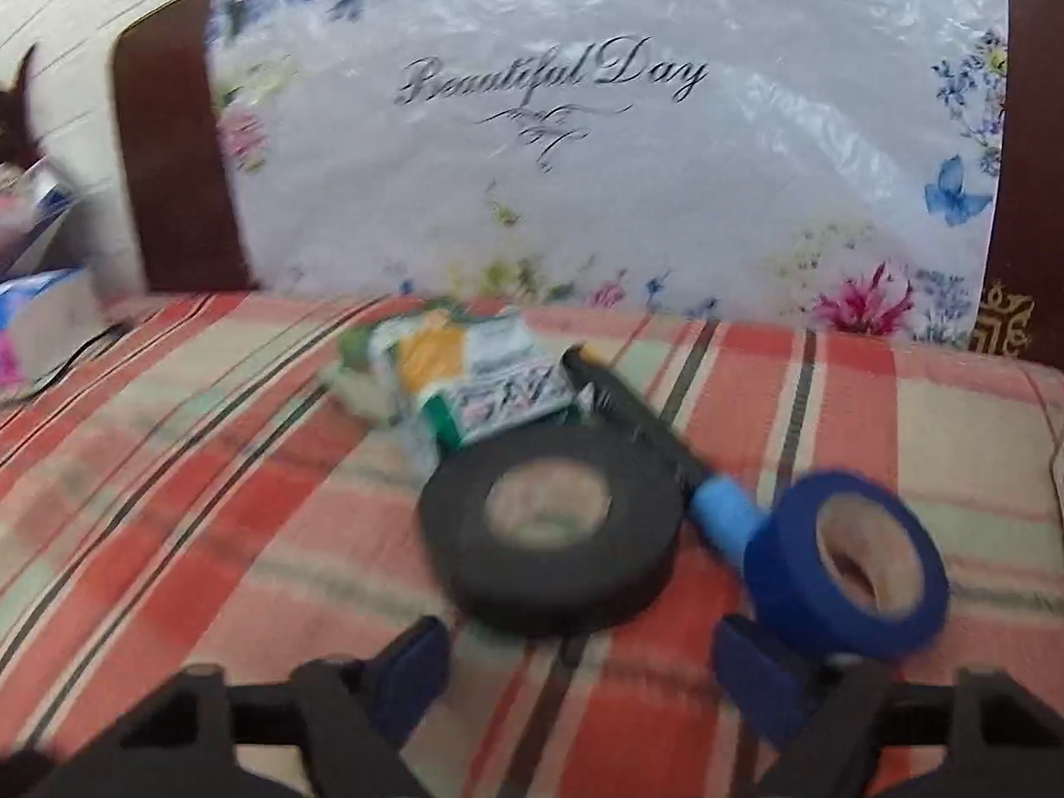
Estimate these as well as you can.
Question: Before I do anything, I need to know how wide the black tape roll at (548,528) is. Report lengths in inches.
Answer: It's about 2.8 inches across.

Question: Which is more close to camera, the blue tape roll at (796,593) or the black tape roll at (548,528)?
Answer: Going with the blue tape roll.

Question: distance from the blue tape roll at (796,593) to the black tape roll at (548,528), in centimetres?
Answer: Approximately 6.8 centimetres.

